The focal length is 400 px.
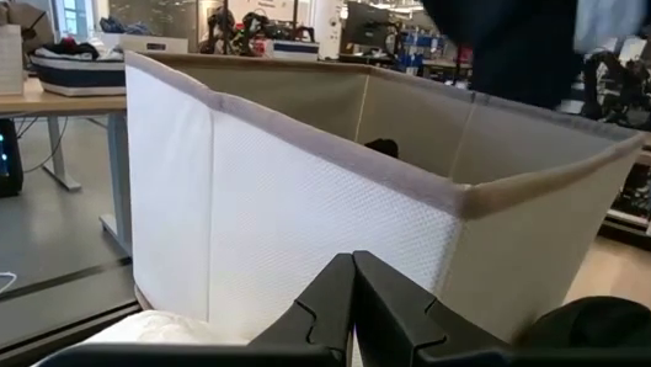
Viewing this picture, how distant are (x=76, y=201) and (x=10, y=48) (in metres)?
1.51

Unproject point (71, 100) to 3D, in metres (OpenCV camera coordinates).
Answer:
(-0.853, -0.279, 1.325)

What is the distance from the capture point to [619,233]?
0.68m

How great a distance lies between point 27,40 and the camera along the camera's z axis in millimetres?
1392

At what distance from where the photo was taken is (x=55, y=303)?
156.7cm

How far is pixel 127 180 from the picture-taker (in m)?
1.90

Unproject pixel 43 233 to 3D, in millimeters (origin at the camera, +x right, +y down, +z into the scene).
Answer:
(-1542, 272, 2120)

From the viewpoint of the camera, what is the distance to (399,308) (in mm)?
71

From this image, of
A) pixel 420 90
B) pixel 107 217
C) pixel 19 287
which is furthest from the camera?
pixel 107 217

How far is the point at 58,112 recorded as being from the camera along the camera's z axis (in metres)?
1.28

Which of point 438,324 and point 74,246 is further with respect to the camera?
point 74,246

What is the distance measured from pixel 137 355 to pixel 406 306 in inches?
1.95

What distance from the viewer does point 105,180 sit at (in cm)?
294.7

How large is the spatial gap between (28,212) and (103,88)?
1435 mm

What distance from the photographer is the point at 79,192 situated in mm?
2685

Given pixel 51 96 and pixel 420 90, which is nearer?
pixel 420 90

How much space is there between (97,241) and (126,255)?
9.64 inches

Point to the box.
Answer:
(289,197)
